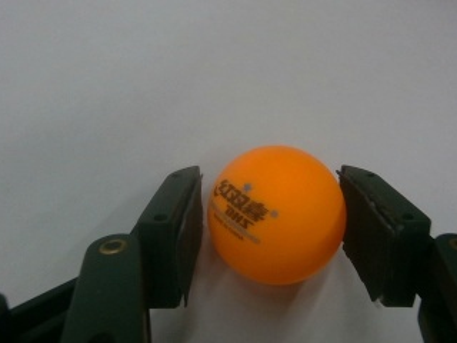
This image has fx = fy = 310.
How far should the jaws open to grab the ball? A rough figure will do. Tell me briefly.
Somewhere near 3 cm.
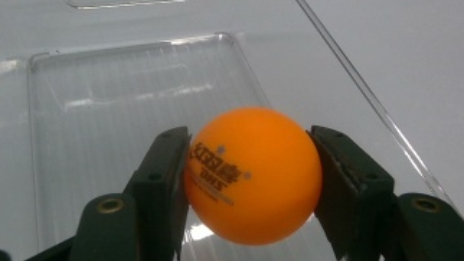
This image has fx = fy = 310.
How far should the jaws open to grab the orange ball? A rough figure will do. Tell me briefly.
Somewhere near 4 cm.
